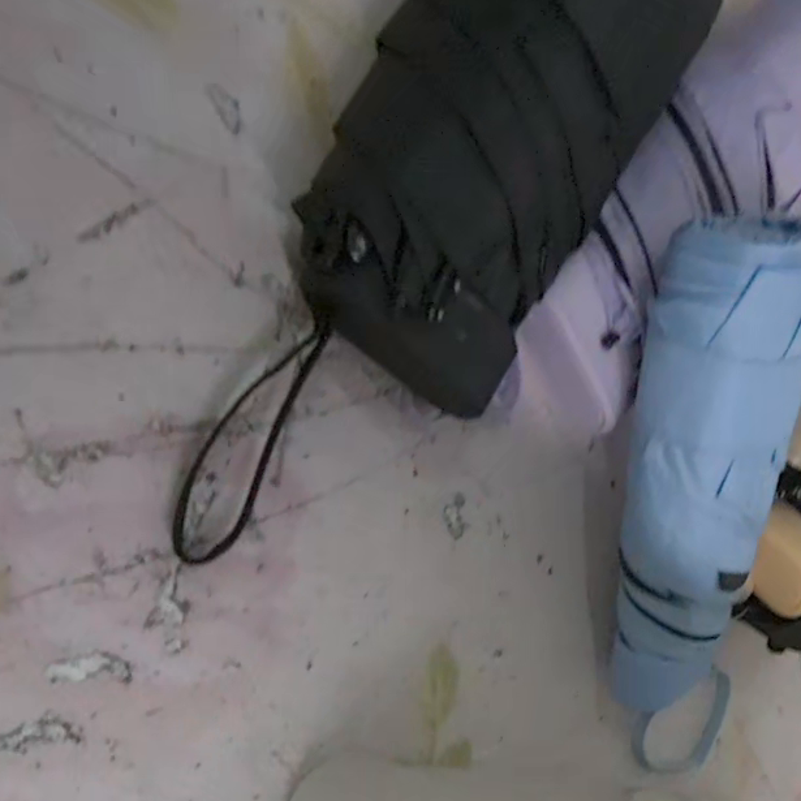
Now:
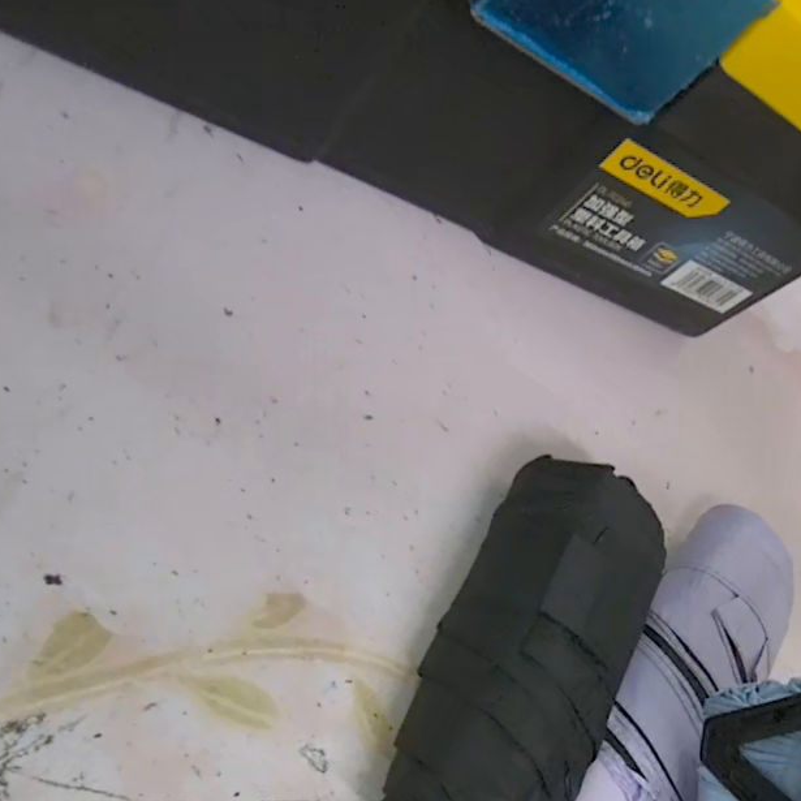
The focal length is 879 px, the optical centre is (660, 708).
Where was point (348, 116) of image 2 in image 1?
out of view
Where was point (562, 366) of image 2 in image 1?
out of view
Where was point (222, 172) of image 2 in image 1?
out of view
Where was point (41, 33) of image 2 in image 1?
out of view
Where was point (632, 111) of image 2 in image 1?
out of view
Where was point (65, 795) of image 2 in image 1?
out of view
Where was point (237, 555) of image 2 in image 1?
out of view
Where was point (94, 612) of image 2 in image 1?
out of view
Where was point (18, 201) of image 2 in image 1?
out of view
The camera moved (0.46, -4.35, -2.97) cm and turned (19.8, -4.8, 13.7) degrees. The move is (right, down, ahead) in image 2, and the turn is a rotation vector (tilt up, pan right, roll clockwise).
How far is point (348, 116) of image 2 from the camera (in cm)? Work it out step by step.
Match in image 1: out of view, so can't triangulate
Estimated depth ≈ 28.4 cm
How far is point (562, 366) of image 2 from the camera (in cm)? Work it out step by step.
Match in image 1: out of view, so can't triangulate
Estimated depth ≈ 38.0 cm
